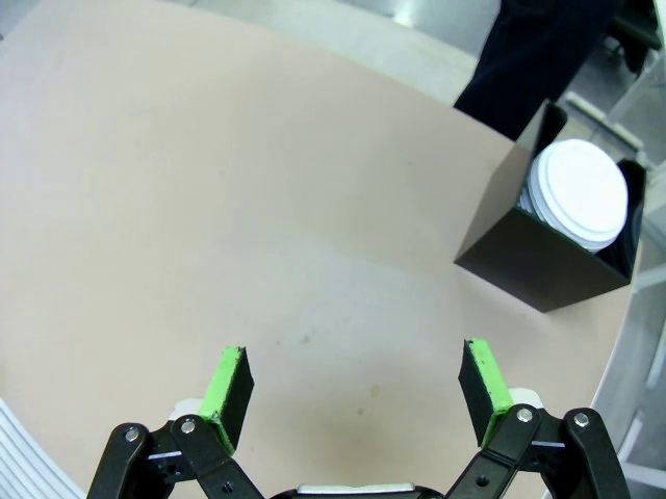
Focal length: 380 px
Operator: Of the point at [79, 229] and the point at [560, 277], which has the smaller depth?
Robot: the point at [560, 277]
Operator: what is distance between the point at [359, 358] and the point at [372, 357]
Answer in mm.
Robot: 11 mm
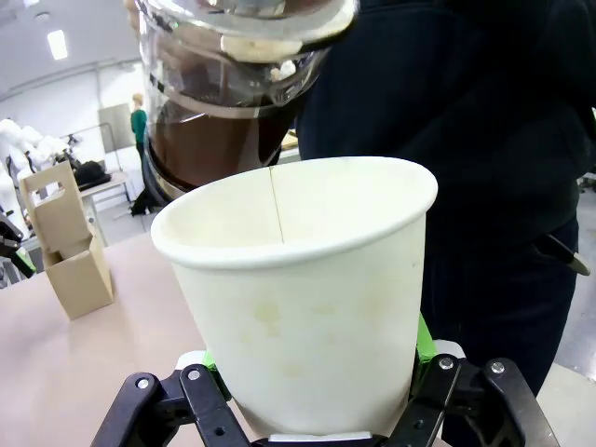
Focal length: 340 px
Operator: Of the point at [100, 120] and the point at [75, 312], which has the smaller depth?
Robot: the point at [75, 312]
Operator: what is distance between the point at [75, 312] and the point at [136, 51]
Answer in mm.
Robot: 6062 mm
